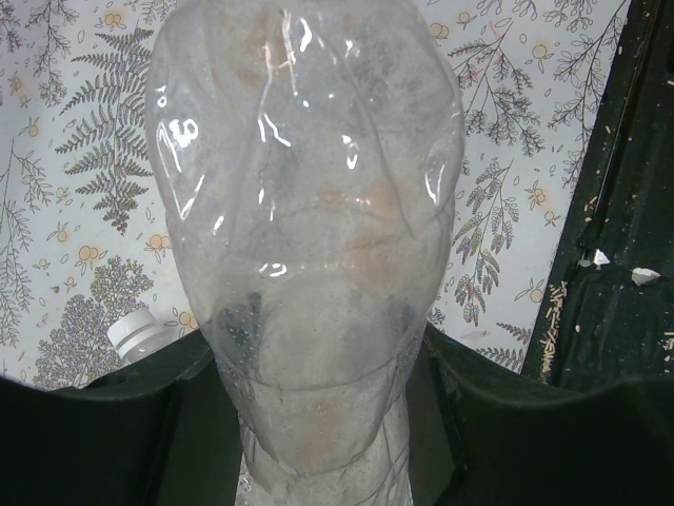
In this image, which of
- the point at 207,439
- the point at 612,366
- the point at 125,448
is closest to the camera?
the point at 125,448

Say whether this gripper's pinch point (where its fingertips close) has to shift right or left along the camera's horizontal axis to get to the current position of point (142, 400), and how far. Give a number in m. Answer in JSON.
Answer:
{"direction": "left", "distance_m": 0.027}

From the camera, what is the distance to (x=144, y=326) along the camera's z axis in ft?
0.86

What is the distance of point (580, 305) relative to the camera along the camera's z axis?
265 mm

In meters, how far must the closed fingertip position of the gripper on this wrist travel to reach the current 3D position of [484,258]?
0.16

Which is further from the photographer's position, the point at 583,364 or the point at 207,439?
the point at 583,364

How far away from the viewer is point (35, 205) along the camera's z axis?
0.32 meters

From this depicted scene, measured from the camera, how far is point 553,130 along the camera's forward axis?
0.871 ft

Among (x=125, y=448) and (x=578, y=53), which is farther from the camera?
(x=578, y=53)

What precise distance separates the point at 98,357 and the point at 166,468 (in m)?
0.28

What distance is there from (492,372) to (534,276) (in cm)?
20.9

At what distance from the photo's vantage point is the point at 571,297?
26.8 cm

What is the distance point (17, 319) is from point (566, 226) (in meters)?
0.41

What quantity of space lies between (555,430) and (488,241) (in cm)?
23.9

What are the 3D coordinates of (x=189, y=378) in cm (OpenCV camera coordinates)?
(-2.8, 2.4, 8.2)

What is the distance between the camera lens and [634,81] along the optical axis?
26.3cm

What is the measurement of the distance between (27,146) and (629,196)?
439 millimetres

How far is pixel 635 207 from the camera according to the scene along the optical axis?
0.26 meters

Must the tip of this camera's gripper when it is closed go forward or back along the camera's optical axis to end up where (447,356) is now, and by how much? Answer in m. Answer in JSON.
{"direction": "back", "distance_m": 0.059}

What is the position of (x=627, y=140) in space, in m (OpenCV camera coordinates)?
(0.193, -0.075, 0.263)

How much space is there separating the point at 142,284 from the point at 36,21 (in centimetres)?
22.9

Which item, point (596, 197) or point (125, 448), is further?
point (596, 197)

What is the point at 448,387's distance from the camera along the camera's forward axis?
8.0 cm

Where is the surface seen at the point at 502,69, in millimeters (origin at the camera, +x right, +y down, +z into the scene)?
(115, -124, 271)

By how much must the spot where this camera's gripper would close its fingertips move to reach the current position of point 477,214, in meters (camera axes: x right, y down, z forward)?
(0.099, -0.046, 0.122)

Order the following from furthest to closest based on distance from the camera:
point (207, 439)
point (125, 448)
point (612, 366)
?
point (612, 366)
point (207, 439)
point (125, 448)

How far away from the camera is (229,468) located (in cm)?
11.7
